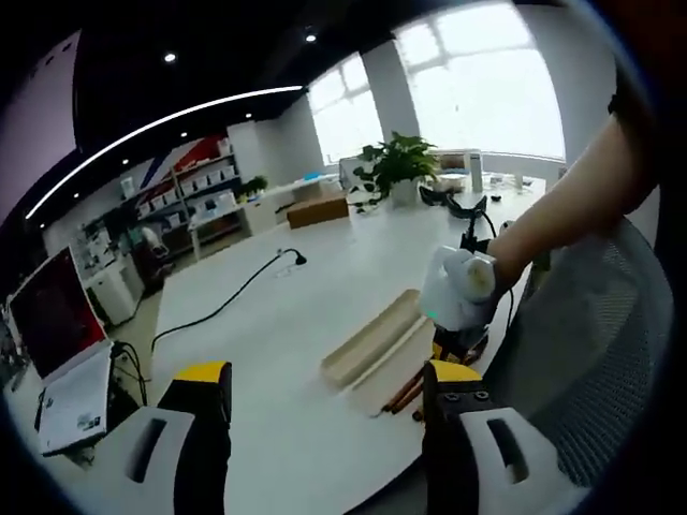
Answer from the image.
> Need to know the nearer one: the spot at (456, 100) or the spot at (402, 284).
spot at (402, 284)
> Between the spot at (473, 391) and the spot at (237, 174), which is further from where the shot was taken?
spot at (237, 174)
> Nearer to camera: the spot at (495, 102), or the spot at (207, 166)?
spot at (495, 102)
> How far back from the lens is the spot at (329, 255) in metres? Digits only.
0.73
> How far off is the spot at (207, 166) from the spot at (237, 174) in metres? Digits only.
0.84
